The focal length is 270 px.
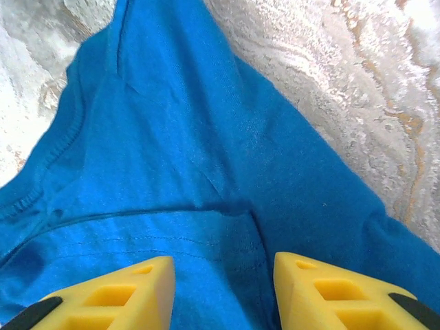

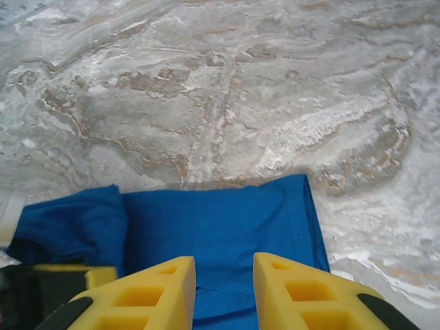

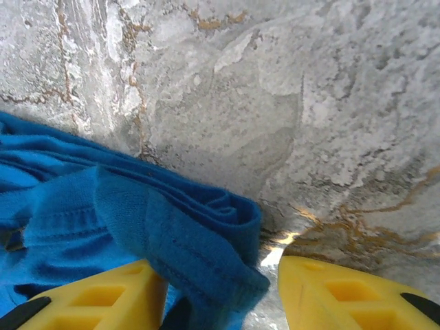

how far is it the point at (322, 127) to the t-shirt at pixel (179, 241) 0.051 m
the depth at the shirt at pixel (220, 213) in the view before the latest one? 0.310 m
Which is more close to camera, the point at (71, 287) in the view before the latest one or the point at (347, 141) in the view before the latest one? The point at (71, 287) in the view before the latest one
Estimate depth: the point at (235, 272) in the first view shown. 0.110 m
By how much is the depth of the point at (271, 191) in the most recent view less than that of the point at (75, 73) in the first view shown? 0.084 m
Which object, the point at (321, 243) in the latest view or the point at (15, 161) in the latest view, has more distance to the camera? The point at (15, 161) in the latest view
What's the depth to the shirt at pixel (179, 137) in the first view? 0.131 m
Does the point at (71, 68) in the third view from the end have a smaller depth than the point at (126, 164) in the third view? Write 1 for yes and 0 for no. 0
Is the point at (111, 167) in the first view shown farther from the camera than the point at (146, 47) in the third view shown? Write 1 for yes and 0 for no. 1
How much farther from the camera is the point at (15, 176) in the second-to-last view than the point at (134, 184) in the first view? 0.300 m
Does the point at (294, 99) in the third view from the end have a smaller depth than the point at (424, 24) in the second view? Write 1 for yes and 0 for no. 1
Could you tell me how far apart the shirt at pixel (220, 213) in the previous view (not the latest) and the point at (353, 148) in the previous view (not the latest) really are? 0.162 m
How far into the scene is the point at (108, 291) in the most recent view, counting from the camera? 0.072 m
